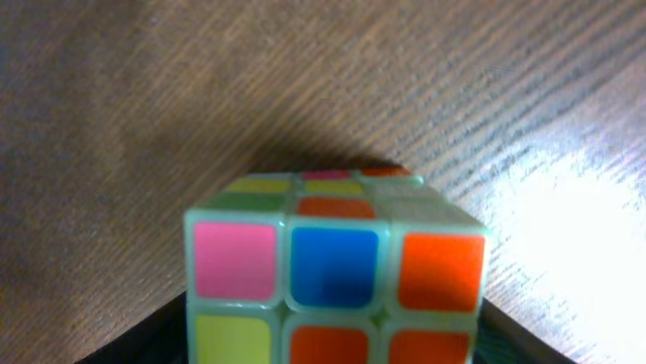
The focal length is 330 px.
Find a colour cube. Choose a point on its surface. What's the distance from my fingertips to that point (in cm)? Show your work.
Where the fingertips would meet: pixel (319, 301), depth ≈ 9.5 cm
Colour cube: pixel (337, 256), depth ≈ 5.9 cm
Forward = object depth - fingertip depth = 5.9 - 9.5 = -3.6 cm
Right of the fingertips ≈ 0.3 cm
Down from the fingertips ≈ -2.1 cm
Distance = √(forward² + right² + down²) = √((-3.6)² + 0.3² + (-2.1)²) = 4.2 cm
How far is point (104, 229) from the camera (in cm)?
12.1
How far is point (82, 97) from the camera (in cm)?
11.2
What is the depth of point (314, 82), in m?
0.11
